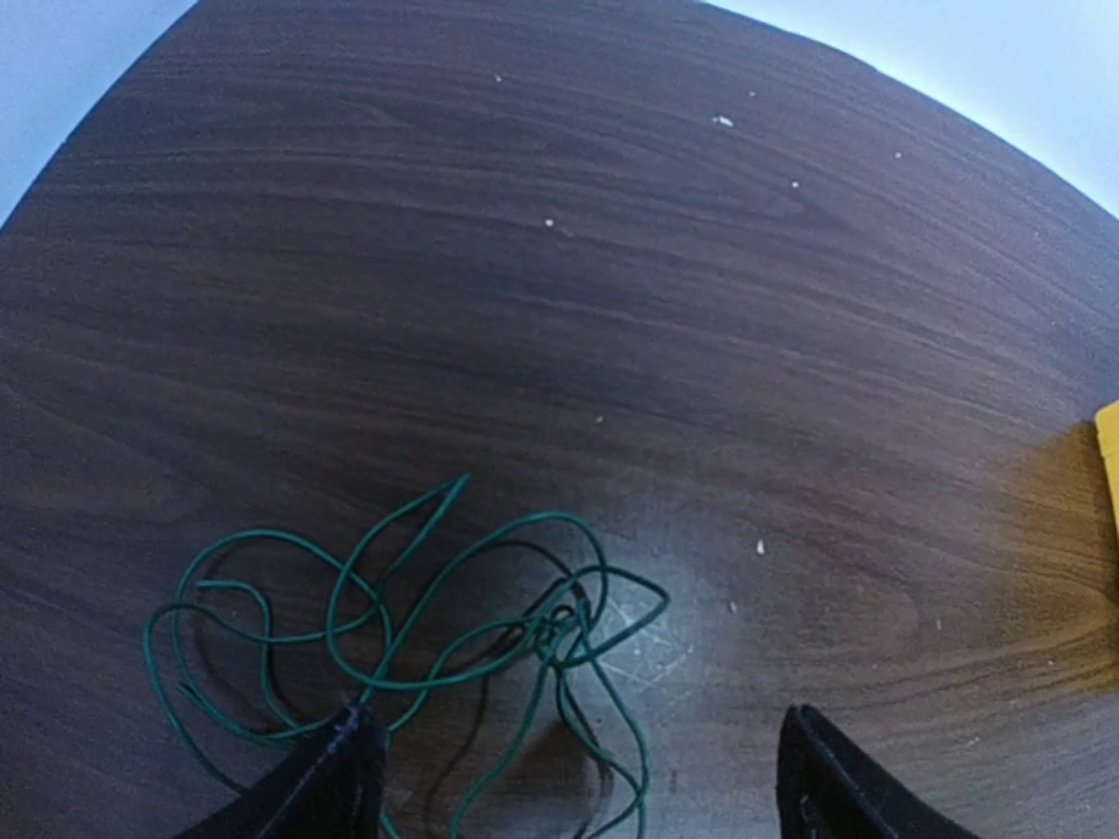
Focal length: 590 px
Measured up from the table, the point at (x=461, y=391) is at 0.00 m.
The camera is 0.18 m above the table.
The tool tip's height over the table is 0.07 m.
